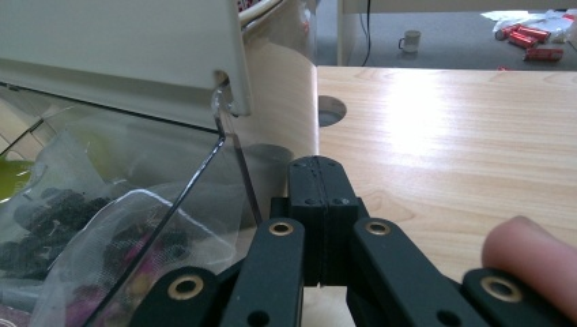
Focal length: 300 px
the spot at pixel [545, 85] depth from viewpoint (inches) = 10.2
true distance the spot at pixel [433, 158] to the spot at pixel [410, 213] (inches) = 2.1
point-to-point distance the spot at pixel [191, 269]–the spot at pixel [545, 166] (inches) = 9.2
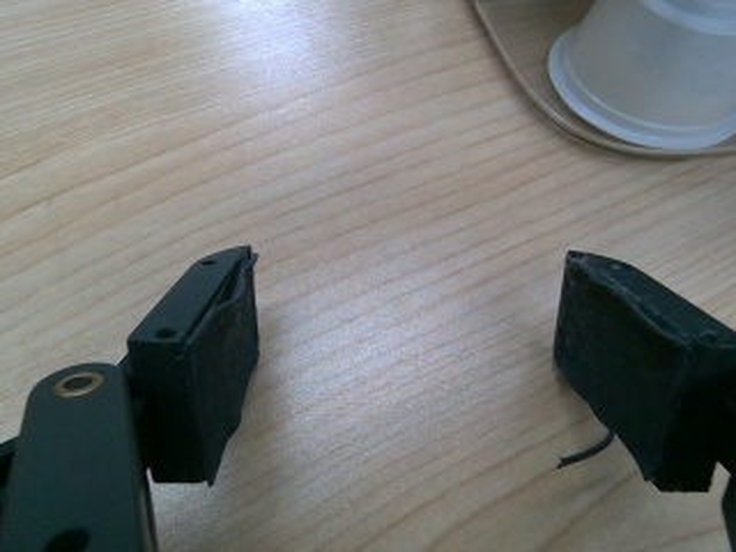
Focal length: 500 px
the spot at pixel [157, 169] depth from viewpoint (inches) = 5.2
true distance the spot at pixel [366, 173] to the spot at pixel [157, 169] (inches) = 2.2
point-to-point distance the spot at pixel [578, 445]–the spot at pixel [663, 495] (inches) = 0.7
